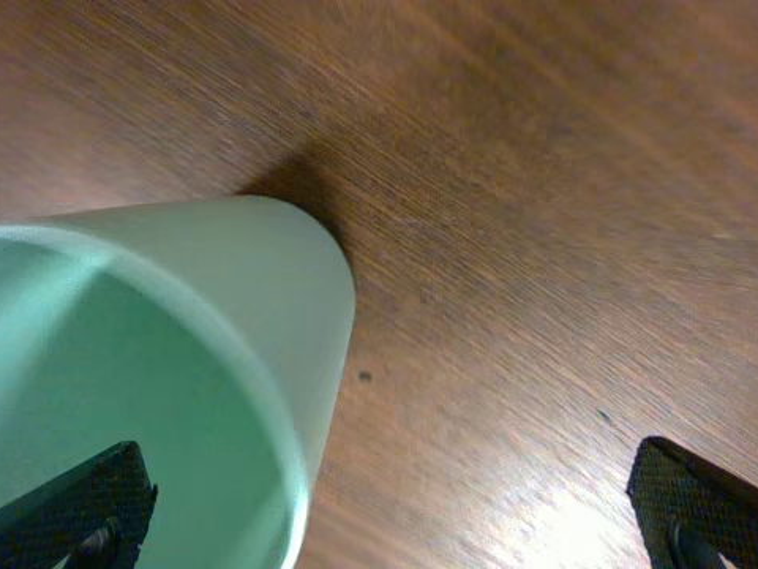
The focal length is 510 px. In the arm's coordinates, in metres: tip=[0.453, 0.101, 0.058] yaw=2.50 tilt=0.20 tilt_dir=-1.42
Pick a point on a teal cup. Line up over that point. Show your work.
Teal cup: at (90, 334)
Where the gripper would land: (424, 328)
Offset right in the image ≈ -0.083 m
Offset up in the image ≈ 0.008 m
Image right, in the arm's axes = (cos(yaw), sin(yaw)) = (cos(2.50), sin(2.50)) = (-0.801, 0.598)
Image up, in the arm's axes = (-sin(yaw), cos(yaw)) = (-0.598, -0.801)
Move = offset right · image right + offset up · image up = -0.083 · (-0.801, 0.598) + 0.008 · (-0.598, -0.801) = (0.062, -0.056) m
Target = tip + move = (0.453, 0.101) + (0.062, -0.056) = (0.515, 0.045) m
Distance to move = √(0.062² + (-0.056)²) = 0.084 m
Already lined up (within 0.02 m)? 0.084 ≥ 0.02, so no
